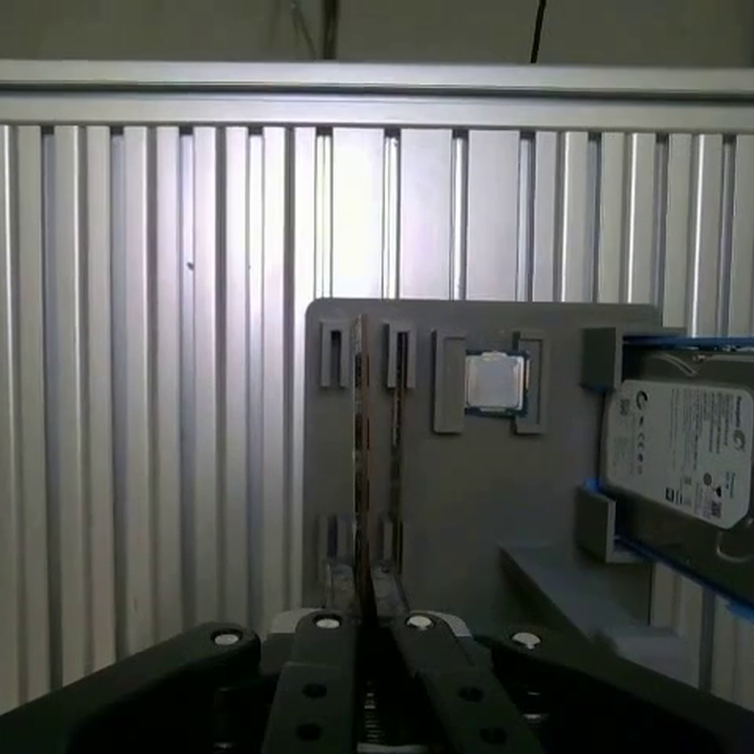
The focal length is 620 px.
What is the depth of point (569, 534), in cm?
36.2
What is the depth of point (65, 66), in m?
0.34
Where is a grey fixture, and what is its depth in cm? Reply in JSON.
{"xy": [440, 505], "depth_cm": 36.0}
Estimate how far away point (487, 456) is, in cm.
35.9
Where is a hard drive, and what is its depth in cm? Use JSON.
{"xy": [707, 439], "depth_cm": 26.4}
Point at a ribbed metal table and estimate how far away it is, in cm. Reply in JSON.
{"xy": [126, 393], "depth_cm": 36.1}
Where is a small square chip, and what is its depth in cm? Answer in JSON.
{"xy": [495, 380], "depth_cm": 34.8}
